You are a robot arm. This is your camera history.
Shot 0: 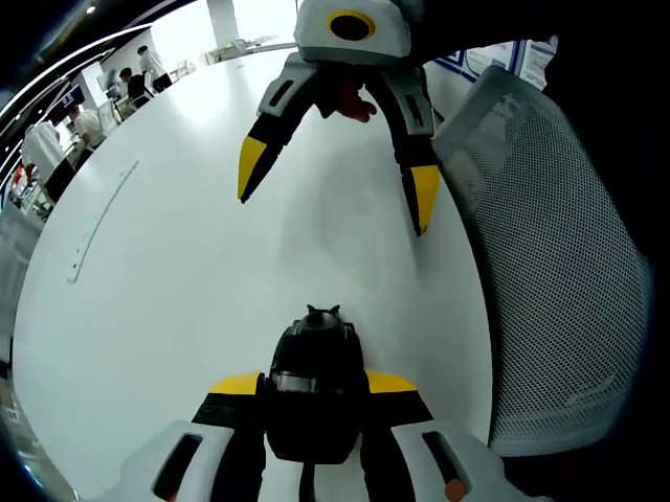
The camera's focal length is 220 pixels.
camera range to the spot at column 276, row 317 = 180 mm
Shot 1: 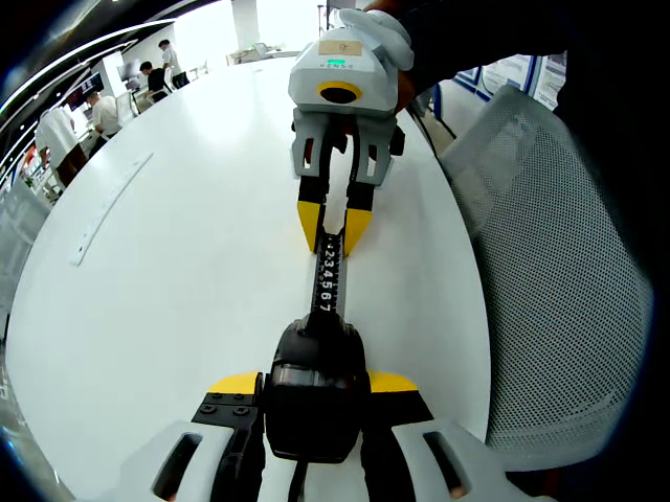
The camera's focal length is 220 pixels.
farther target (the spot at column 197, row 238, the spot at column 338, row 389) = the spot at column 197, row 238
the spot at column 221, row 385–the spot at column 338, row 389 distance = 54 mm
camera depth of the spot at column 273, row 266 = 203 mm
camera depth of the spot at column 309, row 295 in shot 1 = 188 mm
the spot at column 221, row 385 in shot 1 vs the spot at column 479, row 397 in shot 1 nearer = the spot at column 221, row 385 in shot 1
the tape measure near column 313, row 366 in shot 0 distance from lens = 85 mm
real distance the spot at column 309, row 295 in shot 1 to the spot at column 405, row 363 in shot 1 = 99 mm
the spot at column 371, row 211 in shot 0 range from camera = 225 mm
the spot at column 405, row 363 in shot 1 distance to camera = 157 mm
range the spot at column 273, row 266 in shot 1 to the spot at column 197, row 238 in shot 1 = 104 mm
